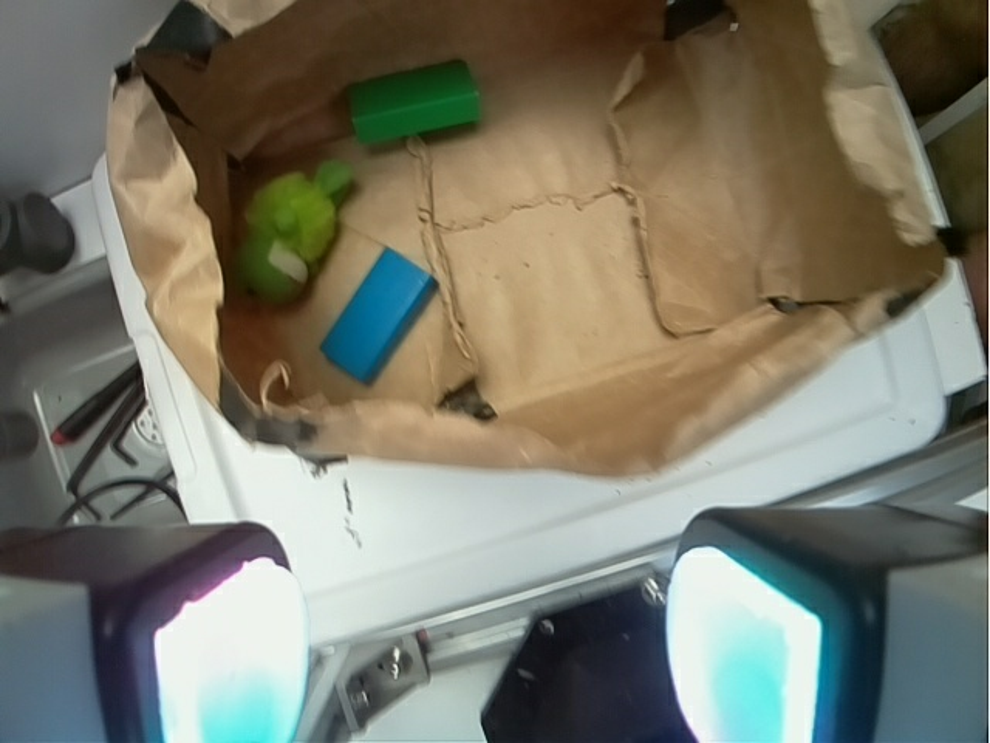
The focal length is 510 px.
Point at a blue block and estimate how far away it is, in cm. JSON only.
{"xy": [378, 313], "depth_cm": 25.8}
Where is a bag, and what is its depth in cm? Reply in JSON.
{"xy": [172, 263], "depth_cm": 15.3}
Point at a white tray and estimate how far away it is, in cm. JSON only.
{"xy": [619, 511], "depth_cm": 27.2}
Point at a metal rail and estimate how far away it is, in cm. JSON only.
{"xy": [480, 632], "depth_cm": 27.8}
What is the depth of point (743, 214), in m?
0.265
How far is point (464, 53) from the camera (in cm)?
25.5
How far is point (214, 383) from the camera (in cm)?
14.4
